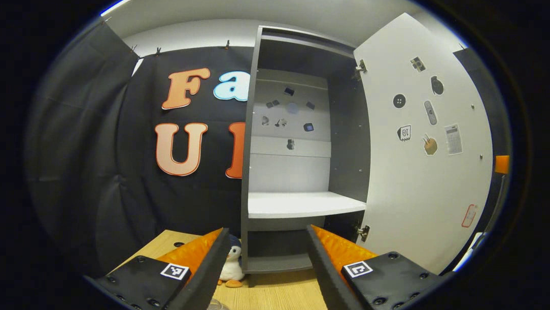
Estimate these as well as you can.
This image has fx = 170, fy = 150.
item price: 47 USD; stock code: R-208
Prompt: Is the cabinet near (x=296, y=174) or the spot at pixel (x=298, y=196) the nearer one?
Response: spot at pixel (x=298, y=196)

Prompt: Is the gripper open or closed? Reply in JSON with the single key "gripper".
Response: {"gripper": "open"}

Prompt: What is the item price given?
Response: 47 USD

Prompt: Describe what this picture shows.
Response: A fisheye view past two gripper fingers shows an open cabinet with stickers inside it and on its door, next to a dark curtain with large colourful letters.

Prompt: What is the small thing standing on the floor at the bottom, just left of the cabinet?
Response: A plush toy that looks like a penguin

